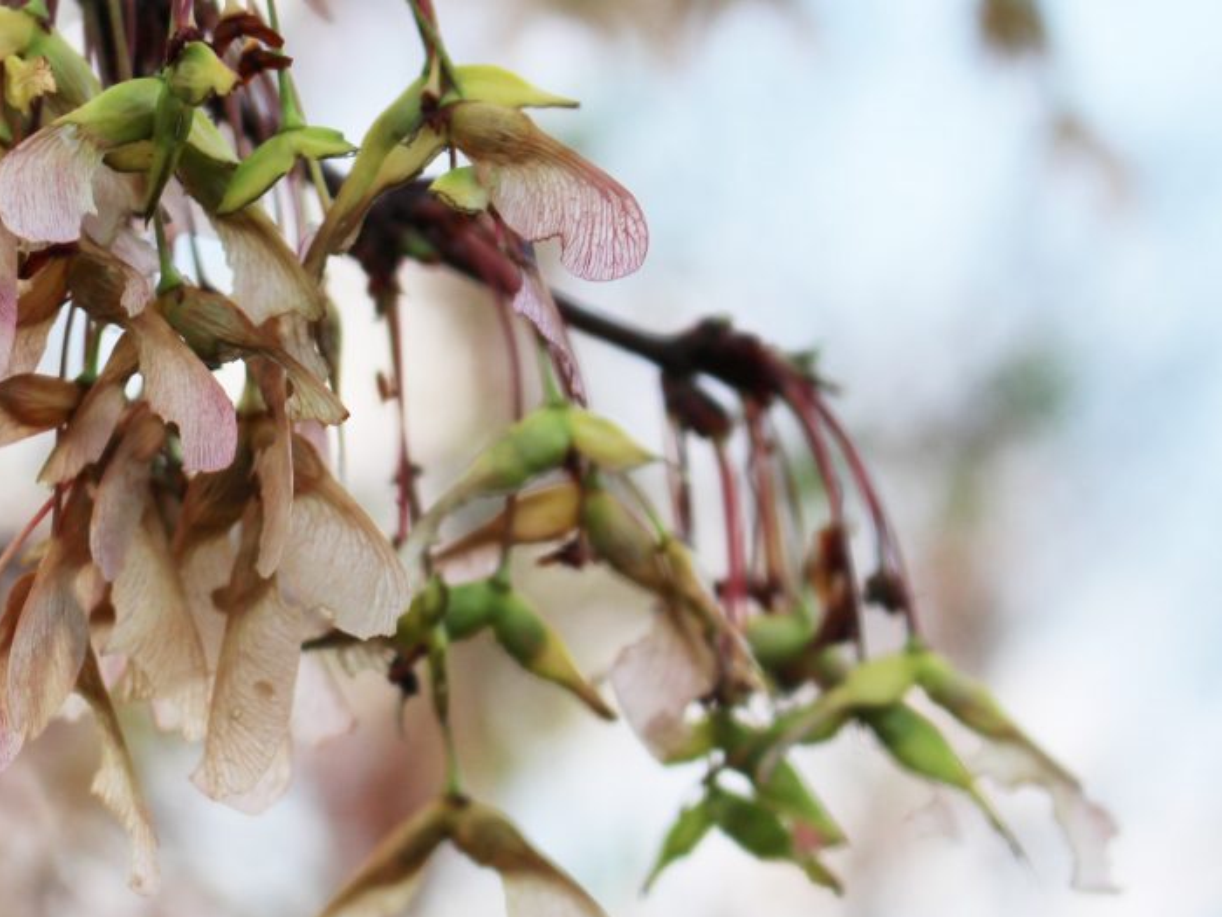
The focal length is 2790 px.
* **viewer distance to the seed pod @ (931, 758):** 243 millimeters
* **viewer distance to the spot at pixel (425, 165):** 186 millimeters
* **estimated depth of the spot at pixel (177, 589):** 190 millimeters
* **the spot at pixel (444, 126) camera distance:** 188 millimeters
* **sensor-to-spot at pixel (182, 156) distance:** 186 millimeters
